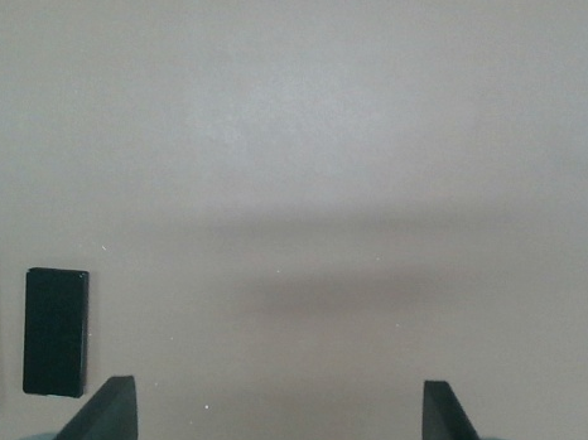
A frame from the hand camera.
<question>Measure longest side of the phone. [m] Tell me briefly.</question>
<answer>Best guess, 0.158 metres.</answer>
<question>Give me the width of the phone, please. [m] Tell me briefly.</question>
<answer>Just about 0.075 metres.</answer>
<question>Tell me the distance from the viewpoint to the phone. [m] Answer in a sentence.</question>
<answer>The depth is 0.585 metres.</answer>
